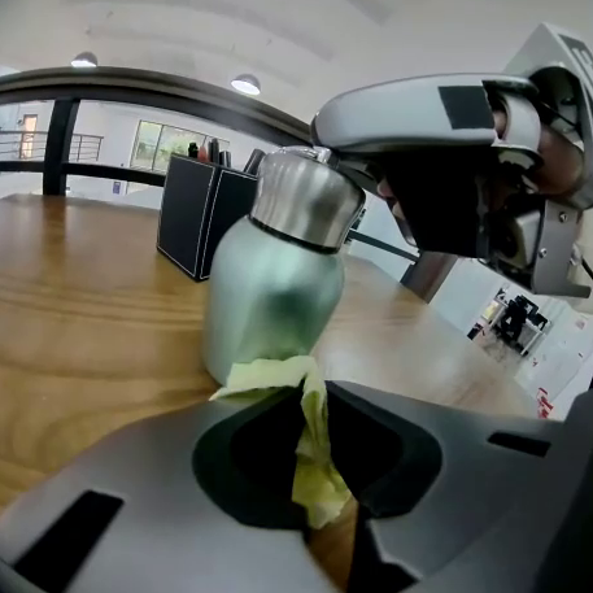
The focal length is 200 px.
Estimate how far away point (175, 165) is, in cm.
16.1
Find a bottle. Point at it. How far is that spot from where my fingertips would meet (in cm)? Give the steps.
Where the fingertips would meet: pixel (330, 373), depth ≈ 11.0 cm
Bottle: pixel (277, 275), depth ≈ 8.0 cm
Ahead = object depth − fingertip depth = 8.0 − 11.0 = -3.0 cm
Right of the fingertips ≈ -2.5 cm
Down from the fingertips ≈ -5.7 cm
Total distance = √(ahead² + right² + down²) = √((-3.0)² + (-2.5)² + (-5.7)²) = 6.9 cm
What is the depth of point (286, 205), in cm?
7.6
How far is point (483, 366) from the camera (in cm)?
28.9
